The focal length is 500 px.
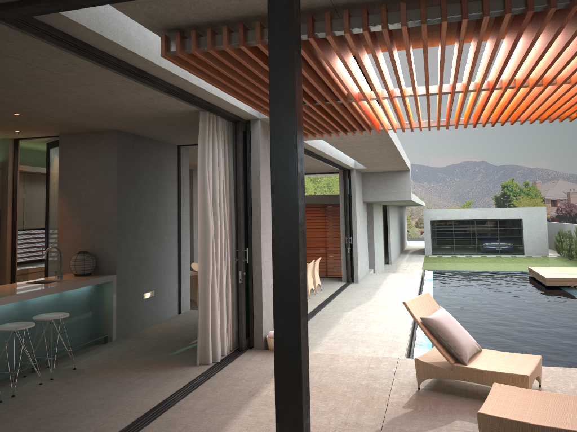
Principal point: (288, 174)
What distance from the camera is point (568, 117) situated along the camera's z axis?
230 inches

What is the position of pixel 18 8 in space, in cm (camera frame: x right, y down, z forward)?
(-155, -95, 285)

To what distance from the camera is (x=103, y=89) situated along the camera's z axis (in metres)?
4.89

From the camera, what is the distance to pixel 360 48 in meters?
3.44

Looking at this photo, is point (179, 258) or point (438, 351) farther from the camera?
point (179, 258)

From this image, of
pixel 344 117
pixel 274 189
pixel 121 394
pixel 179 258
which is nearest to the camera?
pixel 274 189

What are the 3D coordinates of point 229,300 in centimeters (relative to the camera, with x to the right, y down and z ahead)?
(-74, 158, 620)

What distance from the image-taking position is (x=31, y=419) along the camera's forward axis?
4.23 meters

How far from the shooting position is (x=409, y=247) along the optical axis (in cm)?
3716

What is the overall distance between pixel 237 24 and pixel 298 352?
2141 mm

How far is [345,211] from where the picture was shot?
47.8 ft

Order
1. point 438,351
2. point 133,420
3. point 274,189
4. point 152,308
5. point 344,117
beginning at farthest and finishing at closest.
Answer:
point 152,308 > point 344,117 > point 438,351 > point 133,420 > point 274,189

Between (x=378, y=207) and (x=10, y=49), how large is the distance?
1749cm

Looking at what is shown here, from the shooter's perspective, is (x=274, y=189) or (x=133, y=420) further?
(x=133, y=420)

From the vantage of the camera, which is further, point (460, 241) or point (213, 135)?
point (460, 241)

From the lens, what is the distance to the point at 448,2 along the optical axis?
9.88 ft

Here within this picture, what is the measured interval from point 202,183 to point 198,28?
2772 millimetres

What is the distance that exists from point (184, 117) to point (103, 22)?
9.65 feet

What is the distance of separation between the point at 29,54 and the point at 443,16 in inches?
118

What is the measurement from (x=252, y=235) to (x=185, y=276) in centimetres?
299

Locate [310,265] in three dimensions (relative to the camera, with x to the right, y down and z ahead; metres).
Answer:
(0.53, 2.16, 11.83)

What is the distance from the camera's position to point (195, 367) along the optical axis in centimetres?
557

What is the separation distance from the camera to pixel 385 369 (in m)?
5.43
